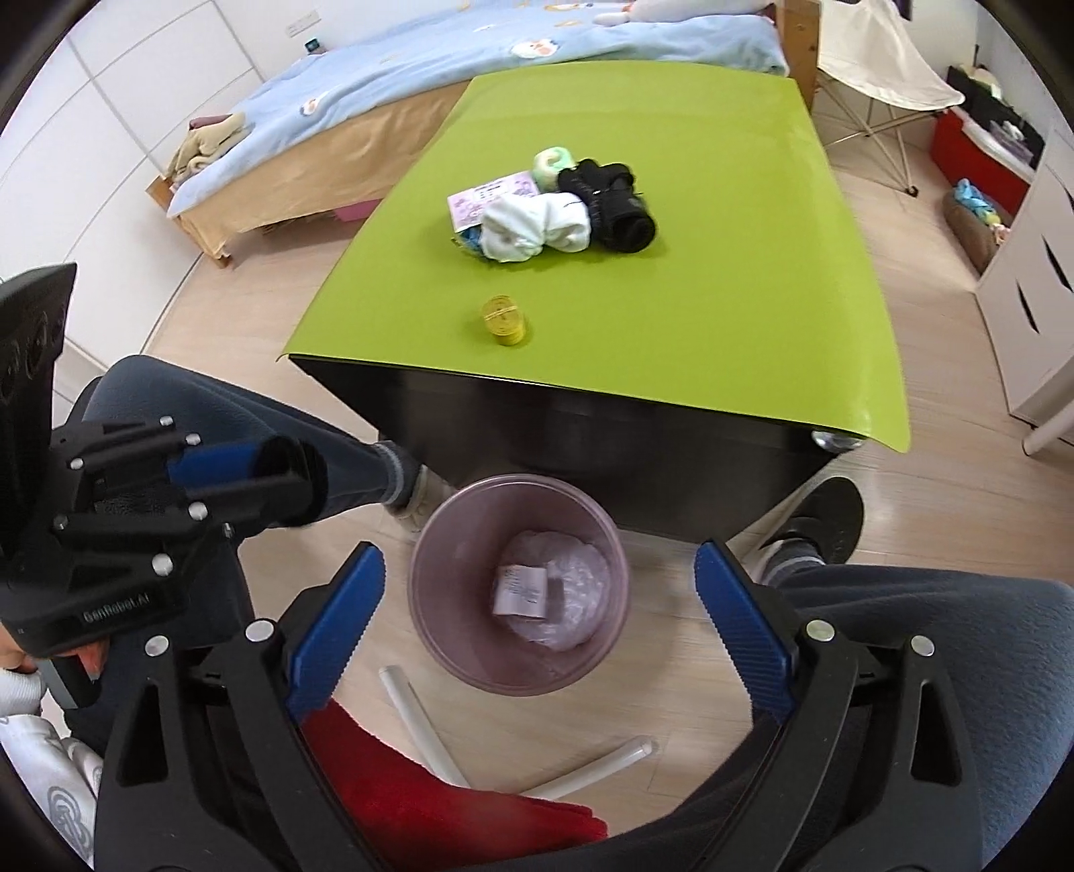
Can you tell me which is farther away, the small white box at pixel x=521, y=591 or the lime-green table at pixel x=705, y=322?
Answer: small white box
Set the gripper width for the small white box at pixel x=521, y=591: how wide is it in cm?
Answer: 6.9
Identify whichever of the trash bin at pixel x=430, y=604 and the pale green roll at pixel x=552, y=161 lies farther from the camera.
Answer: trash bin
